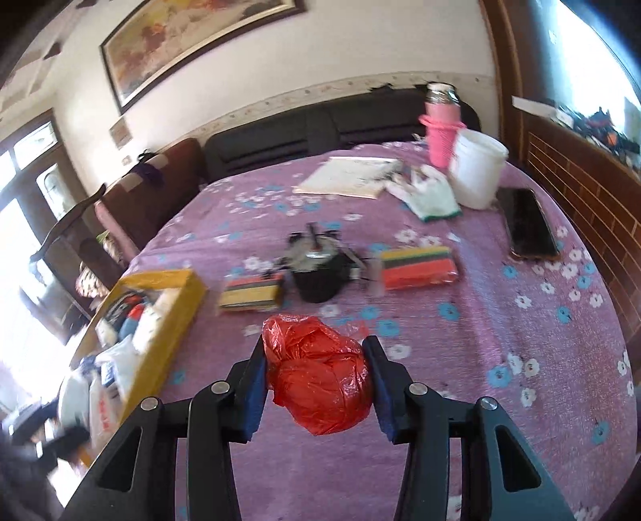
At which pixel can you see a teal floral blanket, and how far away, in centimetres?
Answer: Not found
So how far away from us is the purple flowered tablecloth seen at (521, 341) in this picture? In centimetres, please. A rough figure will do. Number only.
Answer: 17
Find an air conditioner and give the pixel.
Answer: No air conditioner in view
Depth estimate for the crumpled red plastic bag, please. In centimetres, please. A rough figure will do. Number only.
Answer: 9
